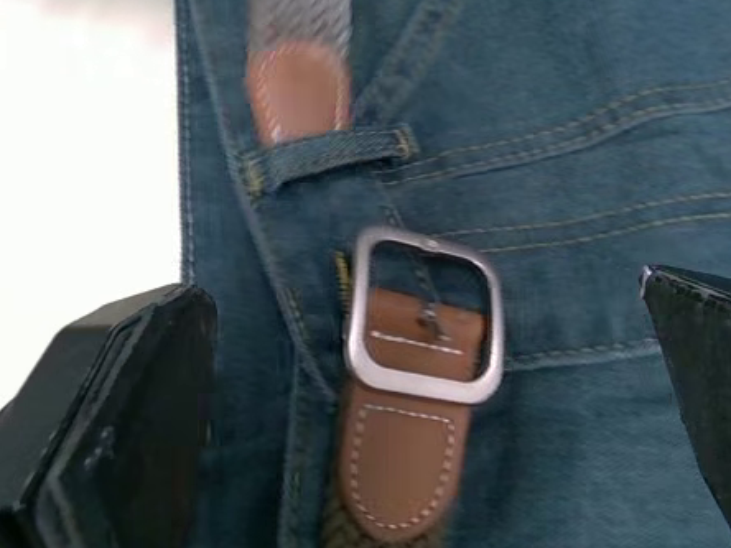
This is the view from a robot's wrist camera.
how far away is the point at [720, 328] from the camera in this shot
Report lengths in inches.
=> 3.1in.
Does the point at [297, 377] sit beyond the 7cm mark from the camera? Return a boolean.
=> True
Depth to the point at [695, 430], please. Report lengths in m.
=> 0.088m or so.
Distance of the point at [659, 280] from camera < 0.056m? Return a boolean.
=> False
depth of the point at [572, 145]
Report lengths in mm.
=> Looks like 186mm.
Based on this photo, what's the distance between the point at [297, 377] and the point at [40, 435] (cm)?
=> I'd say 8.7cm.
